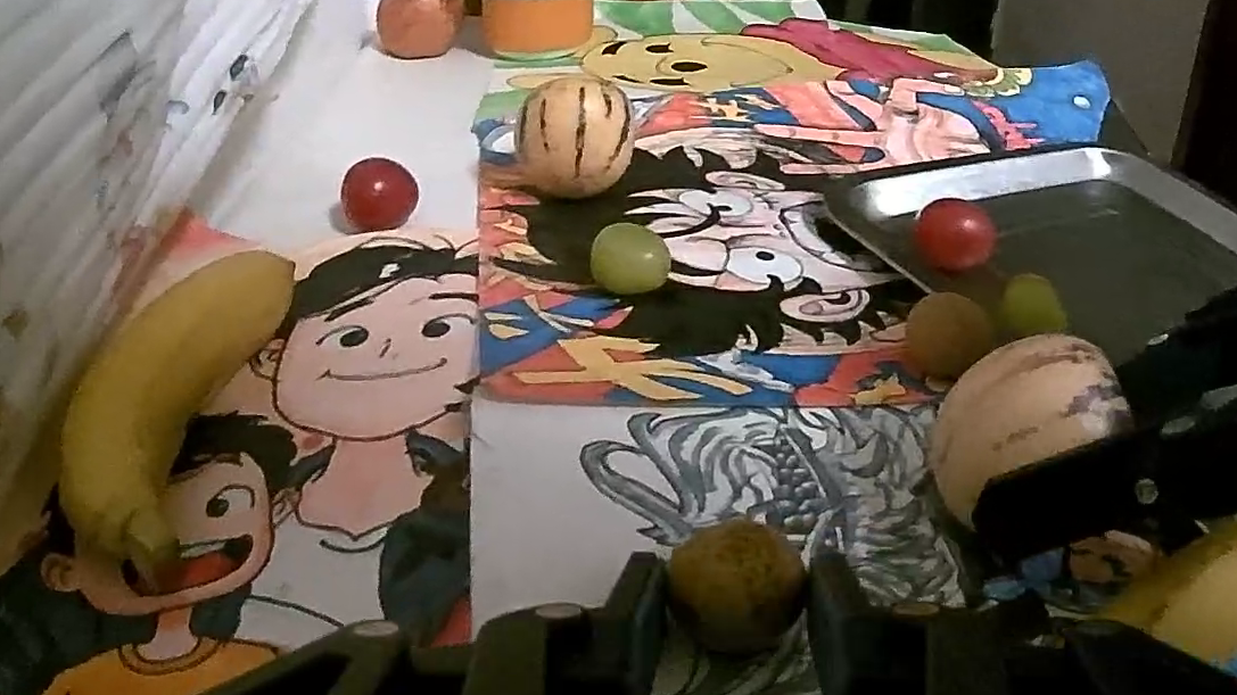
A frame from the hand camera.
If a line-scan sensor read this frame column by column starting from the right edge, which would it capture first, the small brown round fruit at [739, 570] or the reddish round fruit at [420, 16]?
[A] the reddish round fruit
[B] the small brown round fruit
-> [B] the small brown round fruit
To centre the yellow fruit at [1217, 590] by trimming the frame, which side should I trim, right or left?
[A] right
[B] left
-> [B] left
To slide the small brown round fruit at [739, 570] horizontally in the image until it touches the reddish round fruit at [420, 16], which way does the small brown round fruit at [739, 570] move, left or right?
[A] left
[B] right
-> [A] left
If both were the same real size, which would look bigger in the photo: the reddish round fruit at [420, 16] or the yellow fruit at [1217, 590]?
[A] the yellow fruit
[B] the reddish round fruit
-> [A] the yellow fruit
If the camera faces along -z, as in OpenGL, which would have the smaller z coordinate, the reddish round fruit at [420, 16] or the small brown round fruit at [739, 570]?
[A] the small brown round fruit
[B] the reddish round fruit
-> [B] the reddish round fruit
